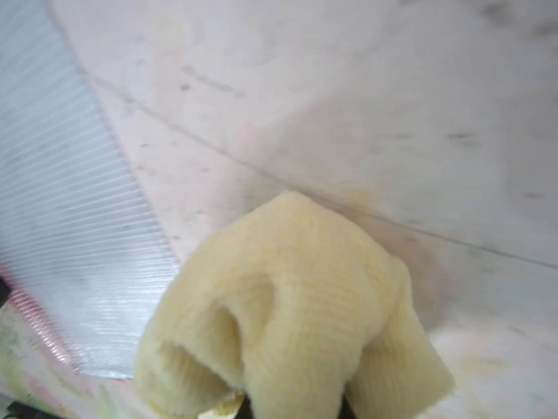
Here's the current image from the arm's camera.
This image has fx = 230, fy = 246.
**Question:** How far off is the point at (71, 265) from whoever took this picture? Tell me briefly.
**Answer:** Roughly 15.5 cm.

**Question:** Compute the norm of the vector from the point at (208, 80) to the point at (40, 341). Tell me briefly.
**Answer:** I get 30.4 cm.

**Question:** which is deeper the point at (21, 15) or the point at (143, 270)
Tell me briefly.
**Answer:** the point at (143, 270)

**Question:** Please give distance of the point at (436, 219) from the point at (143, 270). Tell me briefly.
**Answer:** Estimated: 14.1 cm.

**Question:** Find the depth of the point at (208, 80). Tell me briefly.
**Answer:** 7.9 cm, roughly.

**Question:** From the camera's point of view, is the point at (40, 341) or the point at (436, 219) farther away? Tell me briefly.
**Answer:** Probably the point at (40, 341).

